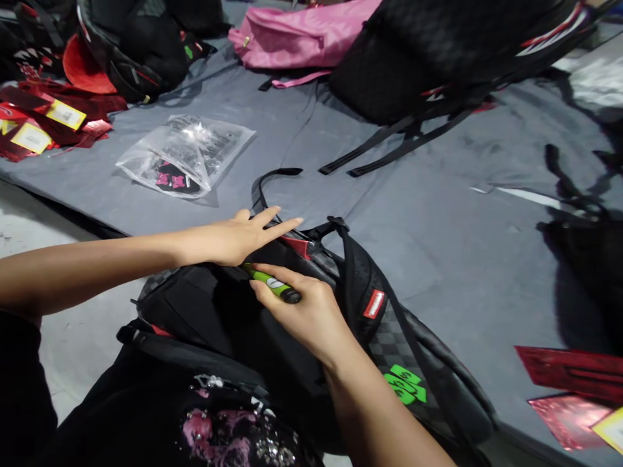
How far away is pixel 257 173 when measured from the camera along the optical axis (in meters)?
0.514

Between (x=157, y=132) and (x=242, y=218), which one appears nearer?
(x=242, y=218)

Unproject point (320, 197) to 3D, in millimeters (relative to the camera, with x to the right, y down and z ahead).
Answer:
(18, -111, 556)

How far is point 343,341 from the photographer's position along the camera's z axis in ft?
0.735

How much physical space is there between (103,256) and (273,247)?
225mm

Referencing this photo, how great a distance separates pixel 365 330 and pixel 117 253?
321 mm

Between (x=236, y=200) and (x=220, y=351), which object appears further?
(x=236, y=200)

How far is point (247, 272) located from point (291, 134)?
574 mm

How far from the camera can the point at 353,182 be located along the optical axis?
24.60 inches

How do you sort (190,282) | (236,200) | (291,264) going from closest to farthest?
1. (190,282)
2. (291,264)
3. (236,200)

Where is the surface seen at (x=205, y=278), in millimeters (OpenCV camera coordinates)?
(-144, 92, 280)

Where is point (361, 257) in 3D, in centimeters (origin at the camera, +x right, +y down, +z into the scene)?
(5.9, 4.4, 34.2)

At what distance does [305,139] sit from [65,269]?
0.691 metres

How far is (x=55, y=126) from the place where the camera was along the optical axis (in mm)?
301

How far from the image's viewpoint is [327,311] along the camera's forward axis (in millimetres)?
231

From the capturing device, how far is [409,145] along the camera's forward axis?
2.534 ft

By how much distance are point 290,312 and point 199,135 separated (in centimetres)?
51.2

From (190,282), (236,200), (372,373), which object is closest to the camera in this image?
(372,373)

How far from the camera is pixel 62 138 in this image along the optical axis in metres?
0.315

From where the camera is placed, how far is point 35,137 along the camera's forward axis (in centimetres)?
26.6

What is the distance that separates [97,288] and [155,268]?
0.058 m

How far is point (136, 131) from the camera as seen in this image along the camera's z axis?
44.2cm
